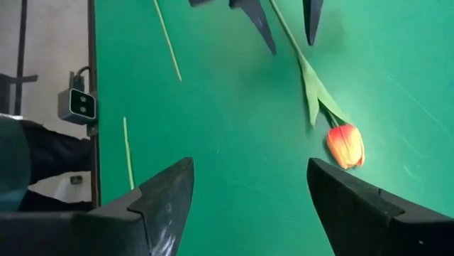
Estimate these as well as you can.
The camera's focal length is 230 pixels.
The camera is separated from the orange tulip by 23.8 cm.
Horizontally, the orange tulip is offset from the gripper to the right.
